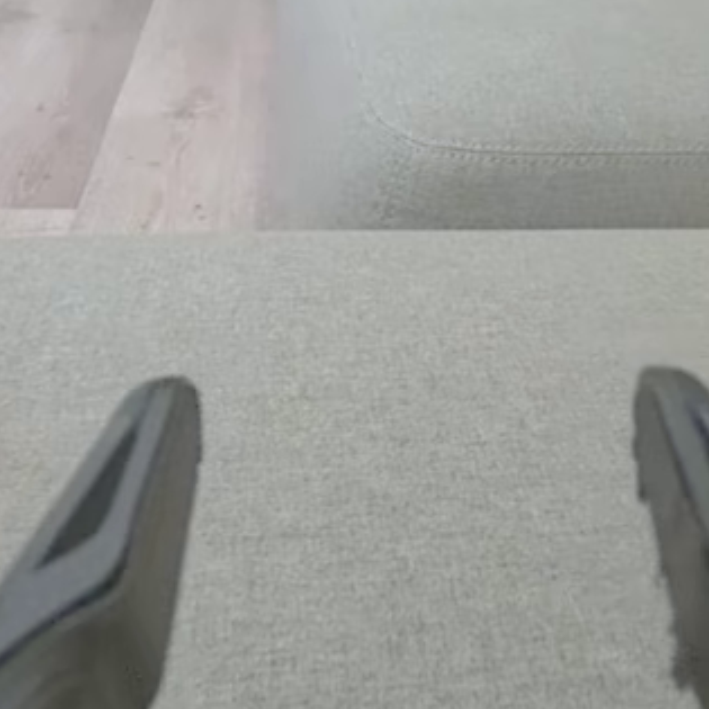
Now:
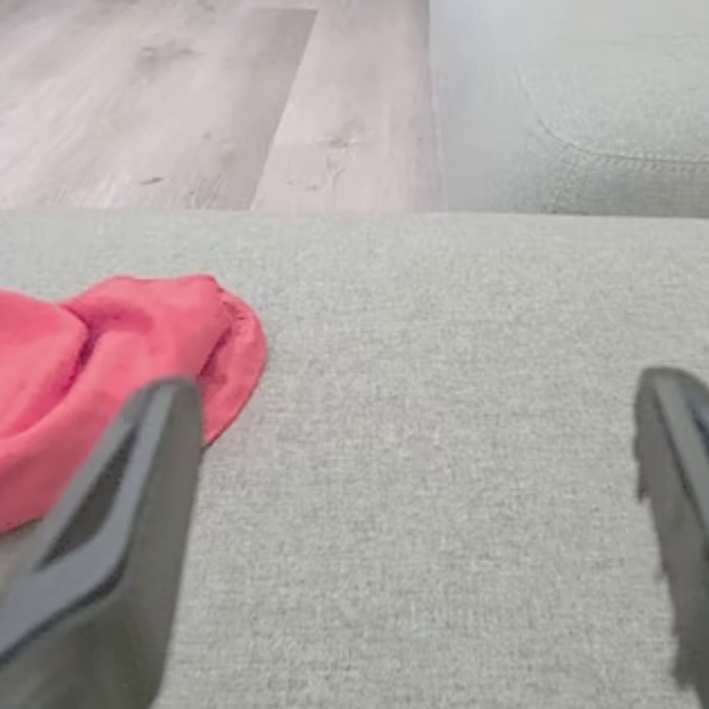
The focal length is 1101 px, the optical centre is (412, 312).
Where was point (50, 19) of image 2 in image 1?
out of view
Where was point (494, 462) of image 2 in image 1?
[247, 610]
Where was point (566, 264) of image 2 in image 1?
[368, 308]
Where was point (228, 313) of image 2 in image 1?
out of view
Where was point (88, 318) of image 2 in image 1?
out of view
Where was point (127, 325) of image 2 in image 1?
out of view
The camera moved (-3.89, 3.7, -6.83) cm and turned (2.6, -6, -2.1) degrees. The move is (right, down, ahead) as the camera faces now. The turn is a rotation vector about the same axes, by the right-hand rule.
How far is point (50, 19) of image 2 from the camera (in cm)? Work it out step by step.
Match in image 1: out of view, so can't triangulate
Depth by eye ≈ 238.0 cm
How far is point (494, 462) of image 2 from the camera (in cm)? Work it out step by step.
Match in image 1: (247, 610)
Lens distortion: small
Corrected for the turn = (247, 610) rotated by (-2.6, 6, 2.1) degrees = (350, 657)
Disparity in y = 657 - 462 = 195 px
Pixels from centre = 657 - 312 = 345 px
Depth = (focal length * move down - pixels from centre * move ahead) / disparity = (1101 * 3.7 - 345 * (-6.83)) / 195 = (4073.7 - (-2356.35)) / 195 = 6430.05 / 195 = 33.0 cm
